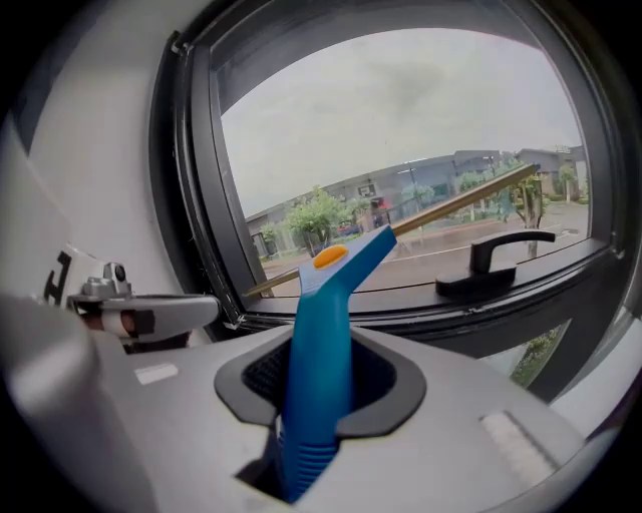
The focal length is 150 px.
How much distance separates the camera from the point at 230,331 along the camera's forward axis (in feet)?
0.856

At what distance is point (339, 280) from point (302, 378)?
2.31 inches

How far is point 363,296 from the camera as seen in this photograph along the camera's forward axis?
240 mm

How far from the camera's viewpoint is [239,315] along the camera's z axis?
0.264m

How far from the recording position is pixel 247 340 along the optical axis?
0.066 metres

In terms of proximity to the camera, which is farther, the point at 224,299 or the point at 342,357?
the point at 224,299

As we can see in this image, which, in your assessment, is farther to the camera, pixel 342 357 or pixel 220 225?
pixel 220 225

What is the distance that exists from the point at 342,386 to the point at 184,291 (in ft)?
0.990

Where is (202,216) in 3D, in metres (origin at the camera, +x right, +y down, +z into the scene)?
(-0.217, -0.065, 0.224)

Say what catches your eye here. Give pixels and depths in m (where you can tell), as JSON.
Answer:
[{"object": "black window latch", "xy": [484, 261]}, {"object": "blue handle", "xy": [319, 372], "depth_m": 0.064}]

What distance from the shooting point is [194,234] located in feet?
0.711

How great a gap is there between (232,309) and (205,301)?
0.167 m

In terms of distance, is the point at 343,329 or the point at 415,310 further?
the point at 415,310

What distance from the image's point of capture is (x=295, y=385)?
0.062 meters

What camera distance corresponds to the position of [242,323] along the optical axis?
0.254 metres

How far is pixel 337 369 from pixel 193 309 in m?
0.129

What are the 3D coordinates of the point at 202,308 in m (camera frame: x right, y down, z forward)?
(-0.110, 0.050, 0.112)

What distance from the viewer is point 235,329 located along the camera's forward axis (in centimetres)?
25.0
